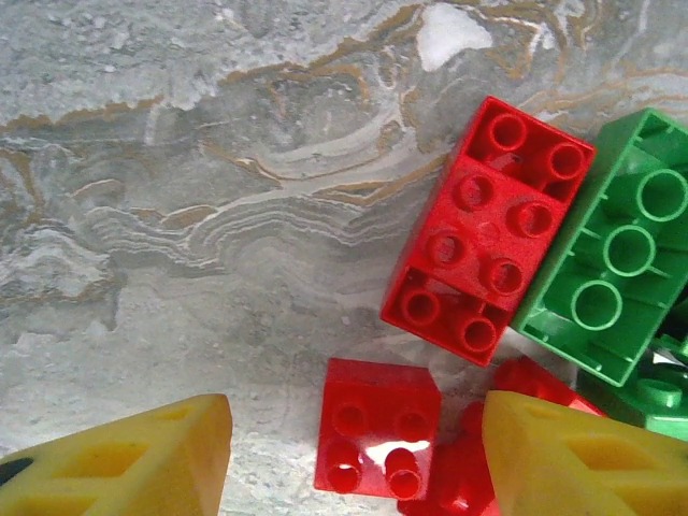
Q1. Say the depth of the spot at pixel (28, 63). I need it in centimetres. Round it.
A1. Close to 12 cm.

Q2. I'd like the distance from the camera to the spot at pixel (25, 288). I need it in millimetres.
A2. That's 130 mm.

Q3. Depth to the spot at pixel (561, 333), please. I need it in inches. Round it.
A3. Roughly 5 in from the viewpoint.

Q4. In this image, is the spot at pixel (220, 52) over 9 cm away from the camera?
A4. yep

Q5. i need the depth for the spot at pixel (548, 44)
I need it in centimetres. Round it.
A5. Roughly 12 cm from the viewpoint.

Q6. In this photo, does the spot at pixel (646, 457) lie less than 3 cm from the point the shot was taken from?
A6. nope

